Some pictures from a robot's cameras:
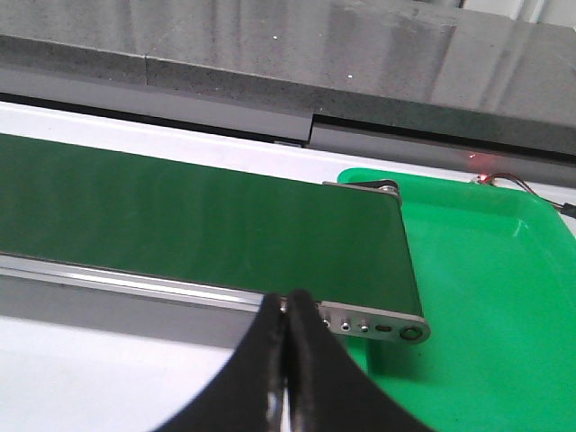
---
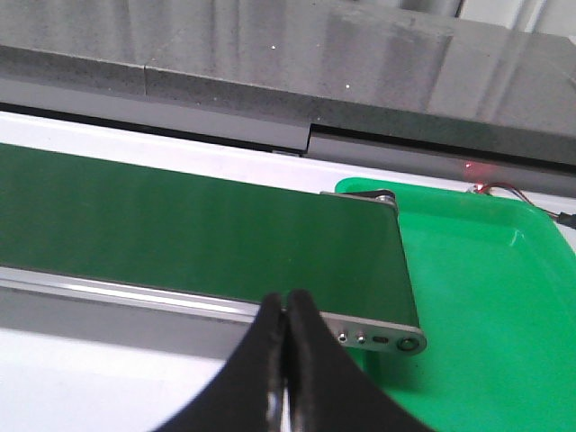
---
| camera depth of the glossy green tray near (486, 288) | 46.3 cm |
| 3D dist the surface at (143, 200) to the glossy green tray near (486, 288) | 35.3 cm |
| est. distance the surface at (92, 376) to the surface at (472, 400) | 29.4 cm |
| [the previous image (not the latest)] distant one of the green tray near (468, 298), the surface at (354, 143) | the surface at (354, 143) |
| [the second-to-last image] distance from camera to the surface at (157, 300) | 32.8 cm |
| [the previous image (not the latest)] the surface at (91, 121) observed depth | 60.6 cm |
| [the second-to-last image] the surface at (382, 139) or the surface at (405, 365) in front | the surface at (405, 365) |
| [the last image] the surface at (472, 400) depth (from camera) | 35.2 cm |
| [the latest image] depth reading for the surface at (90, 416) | 31.0 cm |
